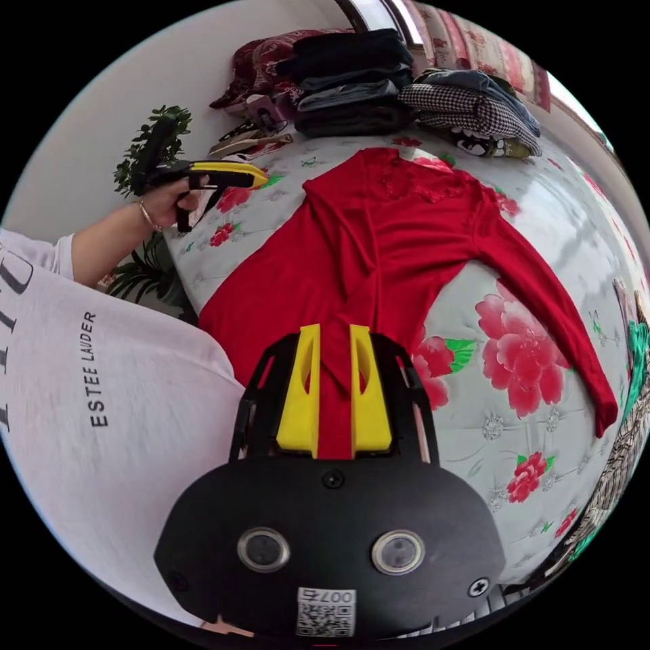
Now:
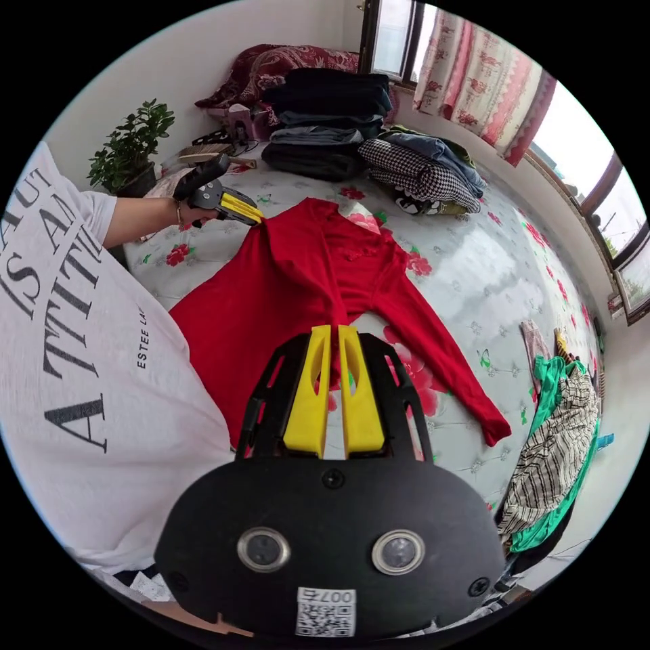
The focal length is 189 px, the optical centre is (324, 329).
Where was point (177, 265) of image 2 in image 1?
[221, 245]
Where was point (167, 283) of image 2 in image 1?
[212, 264]
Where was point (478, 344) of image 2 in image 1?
[588, 303]
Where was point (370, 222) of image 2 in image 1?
[439, 164]
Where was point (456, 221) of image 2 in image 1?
[524, 164]
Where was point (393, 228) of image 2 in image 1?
[466, 169]
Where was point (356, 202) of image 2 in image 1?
[415, 148]
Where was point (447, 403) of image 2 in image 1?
[571, 382]
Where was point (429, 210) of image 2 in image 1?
[496, 151]
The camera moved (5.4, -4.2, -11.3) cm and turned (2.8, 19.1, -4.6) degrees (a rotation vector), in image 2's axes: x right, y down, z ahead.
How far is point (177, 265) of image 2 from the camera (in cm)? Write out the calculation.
Same point in image 1: (221, 245)
Lens distortion: too large to triangulate
Estimated depth ≈ 44.5 cm
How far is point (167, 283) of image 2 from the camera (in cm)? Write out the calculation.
Same point in image 1: (212, 264)
Lens distortion: too large to triangulate
Estimated depth ≈ 42.3 cm
